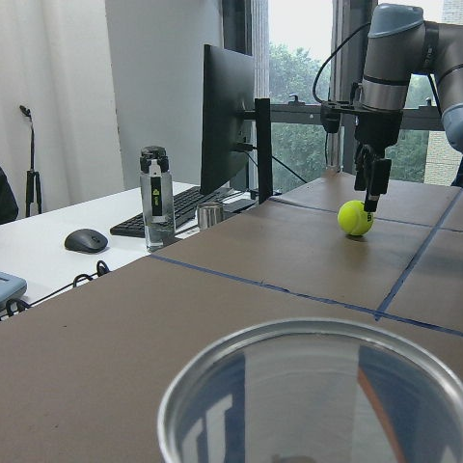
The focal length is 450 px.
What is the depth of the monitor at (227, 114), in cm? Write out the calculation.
Actual size ≈ 31.5 cm
Edge pixels: (226, 182), (229, 50)
Apparent size = √((229 - 226)² + (182 - 50)²) = 132 px
Distance = focal length · actual size / apparent size = 450 · 31.5 / 132 = 107.4 cm
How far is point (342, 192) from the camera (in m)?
1.200
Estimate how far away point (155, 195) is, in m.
0.993
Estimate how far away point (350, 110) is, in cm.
71.0
